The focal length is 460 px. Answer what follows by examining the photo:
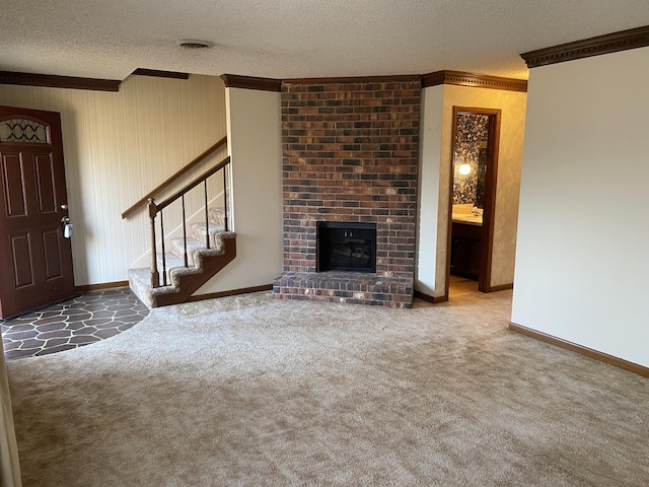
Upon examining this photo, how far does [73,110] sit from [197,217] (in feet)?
5.94

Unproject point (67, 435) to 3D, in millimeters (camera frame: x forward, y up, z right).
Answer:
(2543, -1055, -1411)

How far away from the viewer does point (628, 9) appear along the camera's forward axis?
2730mm

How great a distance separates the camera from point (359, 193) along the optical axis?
5176mm

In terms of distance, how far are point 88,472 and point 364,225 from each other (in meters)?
3.67

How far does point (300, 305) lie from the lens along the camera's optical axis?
16.0 feet

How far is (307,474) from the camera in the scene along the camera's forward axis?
7.30 ft

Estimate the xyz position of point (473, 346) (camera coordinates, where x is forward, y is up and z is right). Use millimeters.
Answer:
(3787, -841, 1214)

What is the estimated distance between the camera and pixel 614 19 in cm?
293

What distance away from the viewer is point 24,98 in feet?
15.9

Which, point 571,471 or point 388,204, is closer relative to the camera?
point 571,471

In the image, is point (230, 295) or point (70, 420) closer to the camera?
point (70, 420)

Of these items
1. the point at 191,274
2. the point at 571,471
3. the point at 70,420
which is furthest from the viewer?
the point at 191,274

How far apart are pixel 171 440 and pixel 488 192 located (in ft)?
13.8

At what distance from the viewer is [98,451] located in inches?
94.4

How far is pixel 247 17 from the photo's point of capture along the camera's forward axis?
293 cm

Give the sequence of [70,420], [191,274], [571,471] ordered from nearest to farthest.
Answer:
[571,471] < [70,420] < [191,274]

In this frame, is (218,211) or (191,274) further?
(218,211)

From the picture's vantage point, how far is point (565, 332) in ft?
12.3

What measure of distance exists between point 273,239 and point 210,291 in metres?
0.93

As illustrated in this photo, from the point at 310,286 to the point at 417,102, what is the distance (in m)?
2.27

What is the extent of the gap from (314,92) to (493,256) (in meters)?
2.77

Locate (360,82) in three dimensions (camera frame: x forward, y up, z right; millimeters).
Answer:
(5000, 1734, 388)
